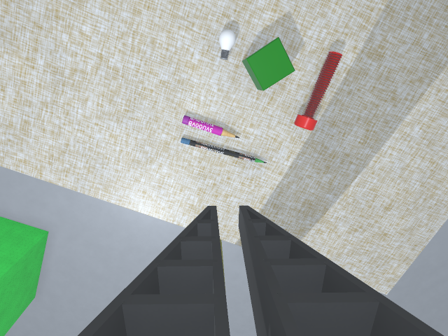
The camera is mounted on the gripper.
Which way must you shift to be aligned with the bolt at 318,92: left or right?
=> right
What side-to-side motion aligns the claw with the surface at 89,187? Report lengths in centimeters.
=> left by 21.7 cm
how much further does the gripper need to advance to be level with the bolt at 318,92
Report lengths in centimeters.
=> approx. 27.4 cm
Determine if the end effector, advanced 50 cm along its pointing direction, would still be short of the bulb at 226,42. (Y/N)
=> N
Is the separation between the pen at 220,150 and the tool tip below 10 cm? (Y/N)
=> N
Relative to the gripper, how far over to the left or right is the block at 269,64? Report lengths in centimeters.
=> right by 7.2 cm
